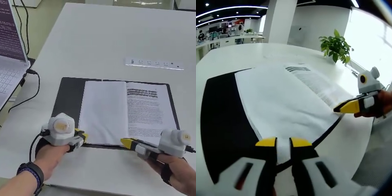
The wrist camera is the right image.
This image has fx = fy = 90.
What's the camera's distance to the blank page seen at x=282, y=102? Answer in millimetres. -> ~193mm.
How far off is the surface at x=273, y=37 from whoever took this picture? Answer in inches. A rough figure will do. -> ~86in.
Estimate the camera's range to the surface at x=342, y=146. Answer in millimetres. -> ~148mm.
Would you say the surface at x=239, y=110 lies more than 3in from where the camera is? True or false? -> True.
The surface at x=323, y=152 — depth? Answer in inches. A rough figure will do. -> ~5in.
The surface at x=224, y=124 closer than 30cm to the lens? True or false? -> True.
